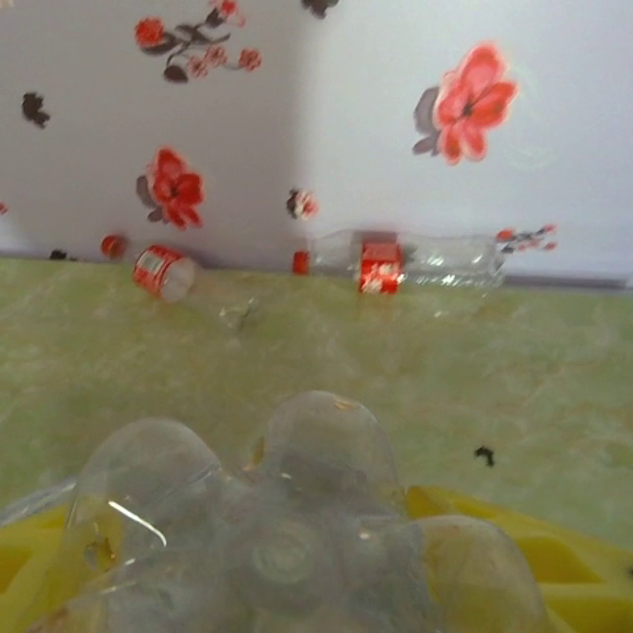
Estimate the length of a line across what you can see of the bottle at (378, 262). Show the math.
Real size ~ 24.6 cm
Edges: (293, 260), (501, 266)
Apparent size = sqrt((501 - 293)**2 + (266 - 260)**2) = 208 px
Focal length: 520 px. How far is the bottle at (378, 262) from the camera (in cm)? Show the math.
Depth = focal length * real size / apparent size = 520 * 24.6 / 208 = 61.5 cm
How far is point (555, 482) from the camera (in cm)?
47.9
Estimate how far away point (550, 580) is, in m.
0.07
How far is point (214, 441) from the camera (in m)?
0.54
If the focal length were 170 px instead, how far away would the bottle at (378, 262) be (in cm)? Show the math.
Depth = focal length * real size / apparent size = 170 * 24.6 / 208 = 20.1 cm
